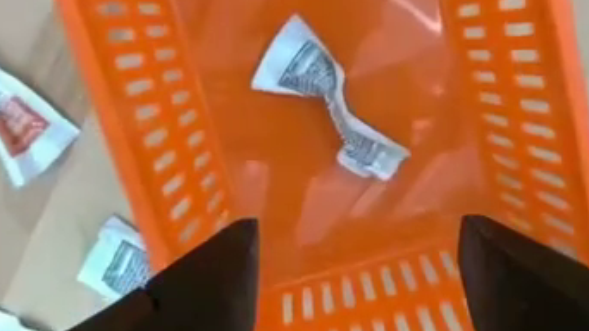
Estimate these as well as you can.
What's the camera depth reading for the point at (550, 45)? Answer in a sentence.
That's 0.130 metres.
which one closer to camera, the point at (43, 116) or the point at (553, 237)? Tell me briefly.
Should be the point at (553, 237).
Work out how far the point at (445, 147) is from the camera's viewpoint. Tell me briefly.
Roughly 0.186 metres from the viewpoint.
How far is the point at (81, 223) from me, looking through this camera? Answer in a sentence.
I'd say 0.197 metres.
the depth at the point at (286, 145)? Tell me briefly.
Somewhere near 0.187 metres.
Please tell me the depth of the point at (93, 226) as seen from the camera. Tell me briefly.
0.197 metres, roughly.
